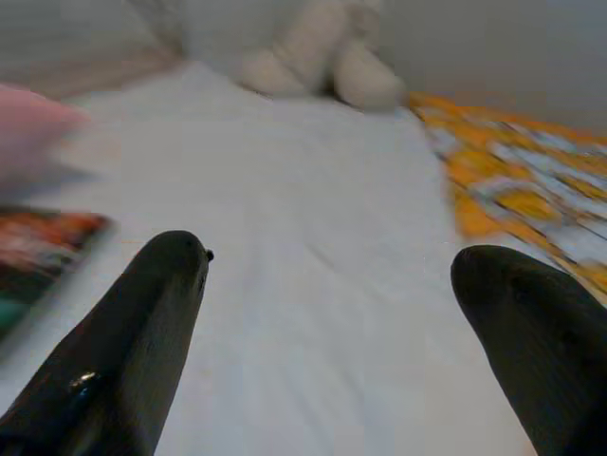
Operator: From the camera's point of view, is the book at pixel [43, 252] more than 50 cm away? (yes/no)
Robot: No.
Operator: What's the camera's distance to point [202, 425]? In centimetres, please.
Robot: 27.1 cm.
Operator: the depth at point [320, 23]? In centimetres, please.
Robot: 100.2 cm.
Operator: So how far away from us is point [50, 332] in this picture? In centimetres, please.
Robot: 31.2 cm.
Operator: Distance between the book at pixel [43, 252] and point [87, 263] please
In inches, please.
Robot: 1.6 in.
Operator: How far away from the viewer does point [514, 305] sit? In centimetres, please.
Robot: 7.6 cm.
